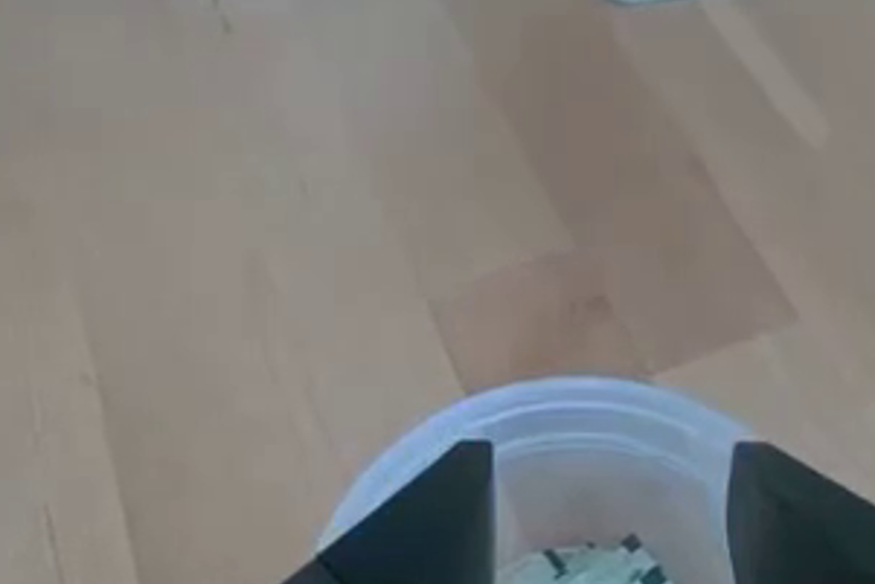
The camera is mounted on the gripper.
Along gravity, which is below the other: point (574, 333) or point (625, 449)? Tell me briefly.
The one that's lower is point (574, 333).
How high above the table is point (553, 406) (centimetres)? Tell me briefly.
Point (553, 406) is 5.1 centimeters above the table.
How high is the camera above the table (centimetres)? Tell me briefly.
The camera is 22.6 centimeters above the table.
